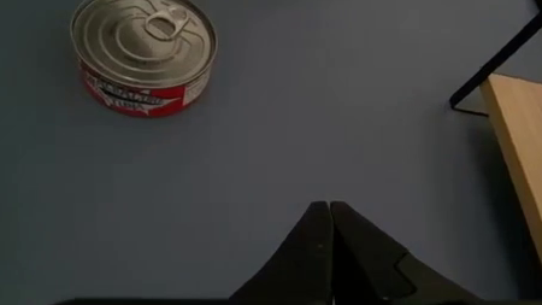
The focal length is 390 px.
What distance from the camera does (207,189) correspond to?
9.43 inches

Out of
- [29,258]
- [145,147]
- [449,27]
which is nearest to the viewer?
[29,258]

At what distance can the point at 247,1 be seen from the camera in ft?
1.099

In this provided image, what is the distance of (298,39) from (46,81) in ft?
0.619

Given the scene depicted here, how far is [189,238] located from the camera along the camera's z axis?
0.222 m

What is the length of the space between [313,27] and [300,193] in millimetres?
163

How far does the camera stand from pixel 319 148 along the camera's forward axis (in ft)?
0.913

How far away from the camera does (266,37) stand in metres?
0.320

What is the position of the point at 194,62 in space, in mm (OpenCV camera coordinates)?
(-47, -56, 247)

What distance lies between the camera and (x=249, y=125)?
0.893 ft

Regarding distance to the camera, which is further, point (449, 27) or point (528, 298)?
point (449, 27)

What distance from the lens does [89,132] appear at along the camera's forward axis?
23.7cm

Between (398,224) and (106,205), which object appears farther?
(398,224)

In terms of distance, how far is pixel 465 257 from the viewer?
0.878 ft

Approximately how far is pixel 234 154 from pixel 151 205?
2.41 inches

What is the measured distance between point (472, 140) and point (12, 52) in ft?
1.143

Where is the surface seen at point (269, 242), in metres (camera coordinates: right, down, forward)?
(-0.001, 0.054, 0.233)

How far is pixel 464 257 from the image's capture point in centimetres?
26.7

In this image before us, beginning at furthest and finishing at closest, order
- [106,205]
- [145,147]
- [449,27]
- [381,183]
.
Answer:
1. [449,27]
2. [381,183]
3. [145,147]
4. [106,205]

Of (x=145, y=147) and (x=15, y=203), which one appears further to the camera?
(x=145, y=147)

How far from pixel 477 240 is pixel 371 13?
0.229m

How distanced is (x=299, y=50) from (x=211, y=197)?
0.152 metres

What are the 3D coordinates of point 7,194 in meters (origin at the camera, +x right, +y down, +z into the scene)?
(-0.135, 0.022, 0.207)
